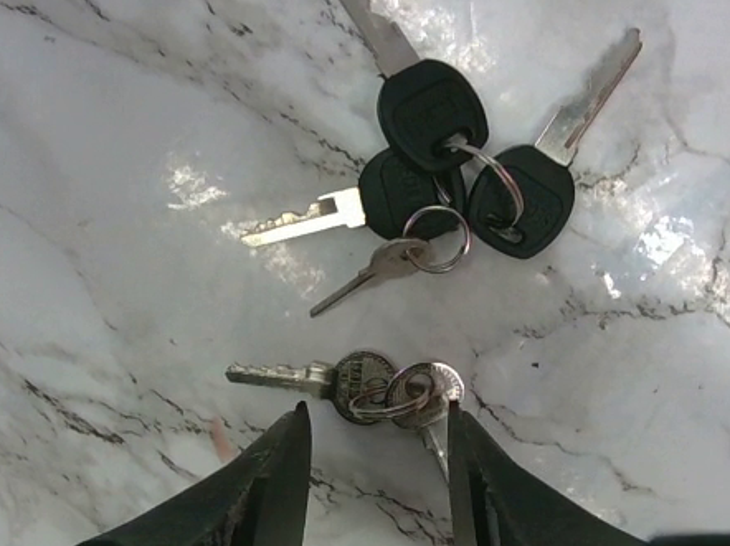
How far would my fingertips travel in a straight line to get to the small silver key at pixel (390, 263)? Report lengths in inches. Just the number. 1.5
